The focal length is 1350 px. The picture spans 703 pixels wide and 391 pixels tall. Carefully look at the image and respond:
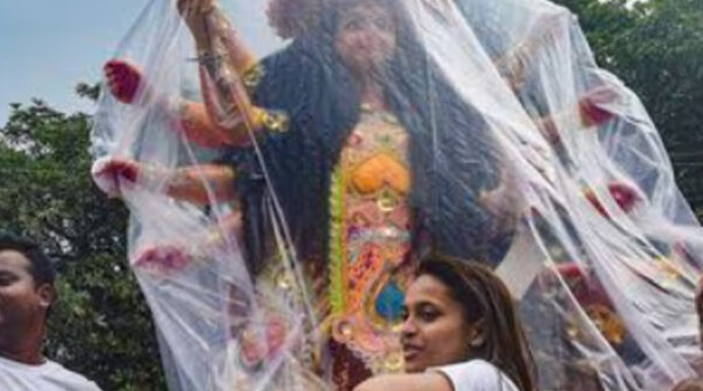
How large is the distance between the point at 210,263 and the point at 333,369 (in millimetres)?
471

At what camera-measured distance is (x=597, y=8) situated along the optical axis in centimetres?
1739

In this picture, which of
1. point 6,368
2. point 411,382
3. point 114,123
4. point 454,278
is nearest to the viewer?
point 411,382

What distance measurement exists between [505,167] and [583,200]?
333 millimetres

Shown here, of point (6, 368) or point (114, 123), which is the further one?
point (114, 123)

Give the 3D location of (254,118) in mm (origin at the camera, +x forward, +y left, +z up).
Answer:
(3899, 282, 224)

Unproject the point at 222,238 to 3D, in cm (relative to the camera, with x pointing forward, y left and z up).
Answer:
(384, 37, -12)

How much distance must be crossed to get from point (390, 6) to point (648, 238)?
1.07 meters

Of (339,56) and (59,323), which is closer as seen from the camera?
(339,56)

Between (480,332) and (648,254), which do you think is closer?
(480,332)

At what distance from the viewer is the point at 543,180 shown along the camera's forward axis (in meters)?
3.85

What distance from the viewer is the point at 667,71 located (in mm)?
14726

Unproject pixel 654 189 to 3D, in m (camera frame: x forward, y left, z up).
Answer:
(4.56, -1.02, 0.02)

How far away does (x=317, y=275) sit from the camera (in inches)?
148

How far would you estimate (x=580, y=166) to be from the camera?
4.31m

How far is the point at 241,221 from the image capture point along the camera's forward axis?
3836 millimetres

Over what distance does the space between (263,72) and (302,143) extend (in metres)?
0.28

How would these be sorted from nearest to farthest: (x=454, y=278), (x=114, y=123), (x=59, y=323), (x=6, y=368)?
(x=454, y=278) → (x=6, y=368) → (x=114, y=123) → (x=59, y=323)

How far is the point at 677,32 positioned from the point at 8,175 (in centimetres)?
736

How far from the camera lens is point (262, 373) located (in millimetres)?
3595

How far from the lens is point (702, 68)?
567 inches

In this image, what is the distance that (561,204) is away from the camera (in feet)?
12.6

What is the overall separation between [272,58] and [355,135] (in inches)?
14.6
